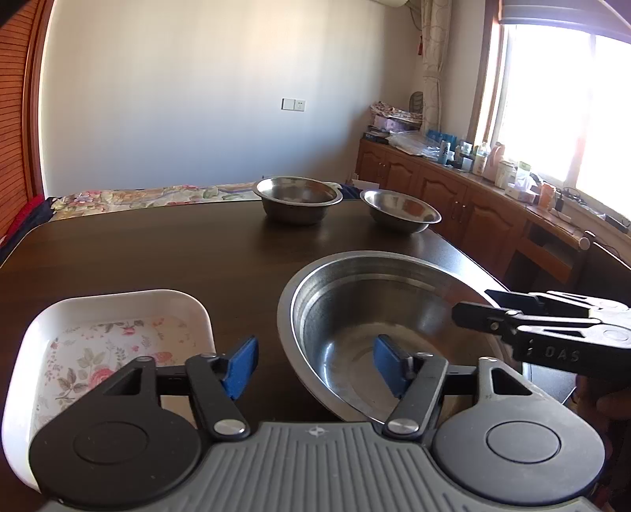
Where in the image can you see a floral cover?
(138, 195)

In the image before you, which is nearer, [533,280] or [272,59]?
[533,280]

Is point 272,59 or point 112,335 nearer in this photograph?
point 112,335

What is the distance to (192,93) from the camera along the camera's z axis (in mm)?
1553

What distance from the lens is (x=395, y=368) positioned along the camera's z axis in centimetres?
10.1

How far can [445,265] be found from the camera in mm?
377

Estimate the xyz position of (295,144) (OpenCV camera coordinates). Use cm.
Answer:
(-16.9, -95.8, 201.8)

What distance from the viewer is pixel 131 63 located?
49.01 inches

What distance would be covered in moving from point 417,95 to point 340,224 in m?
2.195

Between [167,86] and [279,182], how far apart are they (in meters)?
1.765

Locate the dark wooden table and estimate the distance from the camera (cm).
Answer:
(158,252), 30.0 cm

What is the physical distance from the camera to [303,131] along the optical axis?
77.94 inches

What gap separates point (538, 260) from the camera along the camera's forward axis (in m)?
0.984

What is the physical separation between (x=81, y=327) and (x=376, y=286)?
235 millimetres

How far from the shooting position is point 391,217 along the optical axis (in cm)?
40.4

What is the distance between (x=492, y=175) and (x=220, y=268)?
1602 millimetres

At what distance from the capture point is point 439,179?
1473 millimetres

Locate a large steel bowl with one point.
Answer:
(375, 315)

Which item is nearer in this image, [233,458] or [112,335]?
[233,458]

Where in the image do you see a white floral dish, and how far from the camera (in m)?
[118,299], 0.181 m

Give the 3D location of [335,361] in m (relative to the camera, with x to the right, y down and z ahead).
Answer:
(0.011, 0.059, 0.194)
